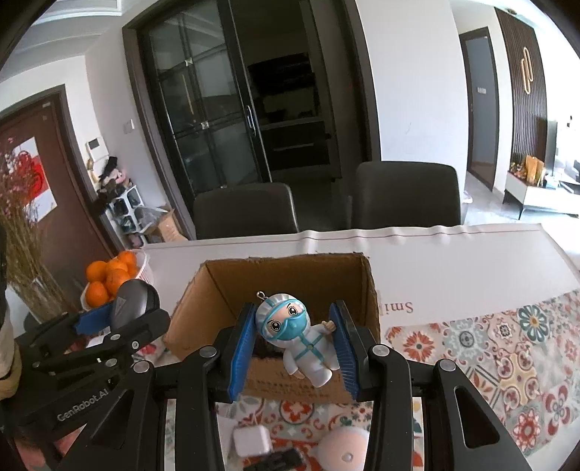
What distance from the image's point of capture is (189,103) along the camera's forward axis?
1.289 meters

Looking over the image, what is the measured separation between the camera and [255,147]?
1.399 m

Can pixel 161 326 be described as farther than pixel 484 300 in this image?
No

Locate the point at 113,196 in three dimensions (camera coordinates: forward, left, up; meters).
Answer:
(1.403, 1.395, 0.334)

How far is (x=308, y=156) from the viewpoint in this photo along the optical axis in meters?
3.107

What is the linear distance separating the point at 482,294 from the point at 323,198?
2060mm

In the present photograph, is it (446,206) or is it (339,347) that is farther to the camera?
(446,206)

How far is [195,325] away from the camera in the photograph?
0.274 m

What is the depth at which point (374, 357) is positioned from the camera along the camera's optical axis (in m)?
0.068

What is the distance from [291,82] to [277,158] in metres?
1.155

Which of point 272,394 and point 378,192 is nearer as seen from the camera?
point 272,394

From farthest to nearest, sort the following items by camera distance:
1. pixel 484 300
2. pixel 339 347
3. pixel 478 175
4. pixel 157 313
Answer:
pixel 478 175, pixel 484 300, pixel 157 313, pixel 339 347

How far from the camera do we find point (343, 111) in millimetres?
1291

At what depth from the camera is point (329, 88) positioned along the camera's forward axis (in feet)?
4.013

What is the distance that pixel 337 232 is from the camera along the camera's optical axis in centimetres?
58.0

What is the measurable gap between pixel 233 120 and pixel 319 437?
1558mm

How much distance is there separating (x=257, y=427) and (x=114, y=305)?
225 millimetres

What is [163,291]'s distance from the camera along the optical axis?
0.516m

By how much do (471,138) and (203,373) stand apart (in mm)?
3888

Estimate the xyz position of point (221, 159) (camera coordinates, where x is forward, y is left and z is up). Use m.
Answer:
(1.507, 0.476, 0.536)

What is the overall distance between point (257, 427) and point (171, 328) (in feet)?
0.543

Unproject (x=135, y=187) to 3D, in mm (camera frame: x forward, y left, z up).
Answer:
(1565, 1281, 416)

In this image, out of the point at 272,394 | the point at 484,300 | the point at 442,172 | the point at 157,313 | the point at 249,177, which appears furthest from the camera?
the point at 249,177
